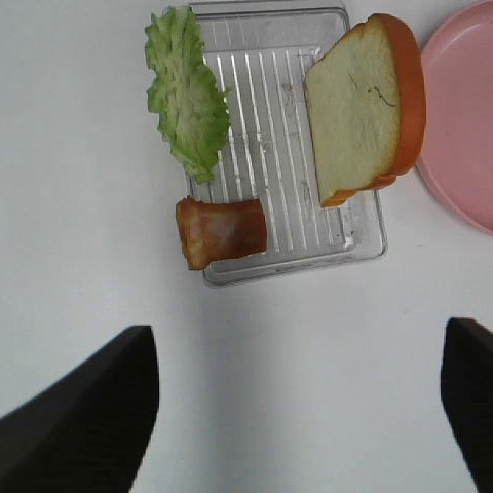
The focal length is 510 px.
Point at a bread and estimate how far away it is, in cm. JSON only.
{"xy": [366, 87], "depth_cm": 31.3}
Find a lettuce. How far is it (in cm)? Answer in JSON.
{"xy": [183, 92], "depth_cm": 34.4}
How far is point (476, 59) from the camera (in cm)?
44.5
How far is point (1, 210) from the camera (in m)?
0.357
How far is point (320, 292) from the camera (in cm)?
40.2
